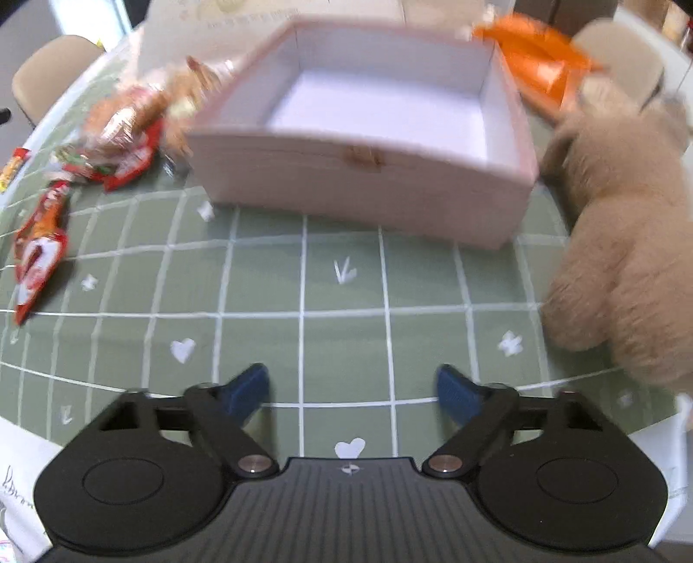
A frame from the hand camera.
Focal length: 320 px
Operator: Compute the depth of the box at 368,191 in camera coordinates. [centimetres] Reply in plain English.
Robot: The camera is 16.8 centimetres from the box at 368,191.
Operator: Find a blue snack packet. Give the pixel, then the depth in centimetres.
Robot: There isn't a blue snack packet in this view.
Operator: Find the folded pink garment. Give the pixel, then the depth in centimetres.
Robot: I'd need a view that shows the folded pink garment, and this one doesn't.
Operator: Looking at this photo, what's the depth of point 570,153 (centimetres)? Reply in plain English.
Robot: The camera is 17.5 centimetres from point 570,153.
